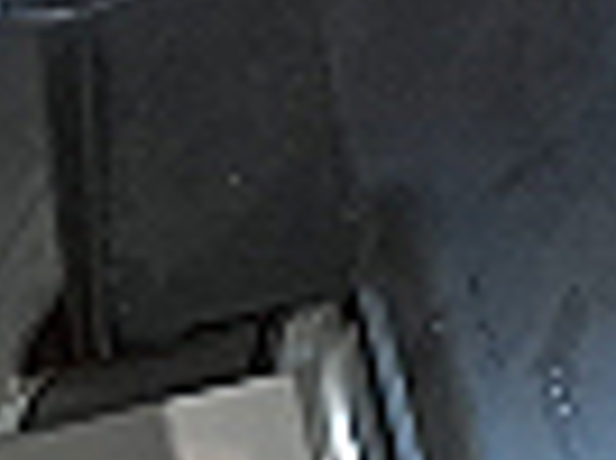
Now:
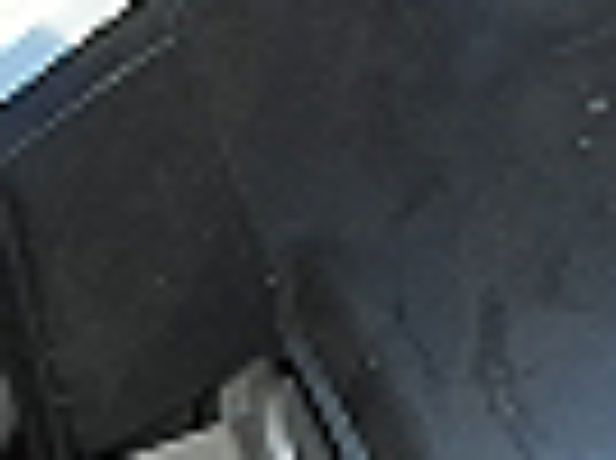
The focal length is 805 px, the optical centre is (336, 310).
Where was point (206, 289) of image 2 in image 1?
[280, 204]
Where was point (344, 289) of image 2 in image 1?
[426, 246]
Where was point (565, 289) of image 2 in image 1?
out of view
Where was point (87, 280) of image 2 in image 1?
[158, 161]
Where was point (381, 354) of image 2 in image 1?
[447, 322]
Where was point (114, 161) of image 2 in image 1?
[212, 42]
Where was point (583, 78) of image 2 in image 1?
out of view
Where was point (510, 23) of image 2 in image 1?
out of view
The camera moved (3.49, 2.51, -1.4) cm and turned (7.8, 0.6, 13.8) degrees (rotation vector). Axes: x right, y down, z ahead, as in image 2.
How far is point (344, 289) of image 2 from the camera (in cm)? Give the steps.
Match in image 1: (426, 246)
Lens distortion: small
Corrected for the turn = (426, 246) rotated by (-7.8, -0.6, -13.8) degrees = (413, 336)
Disparity in x = 413 - 344 = 69 px
Pixels from centre = 413 - 336 = 77 px
Depth = (focal length * move right - pixels from centre * move ahead) / disparity = (805 * 3.49 - 77 * (-1.4)) / 69 = (2809.45 - (-107.8)) / 69 = 2917.25 / 69 = 42.3 cm
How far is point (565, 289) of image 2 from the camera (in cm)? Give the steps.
Match in image 1: out of view, so can't triangulate
Depth: about 39.0 cm
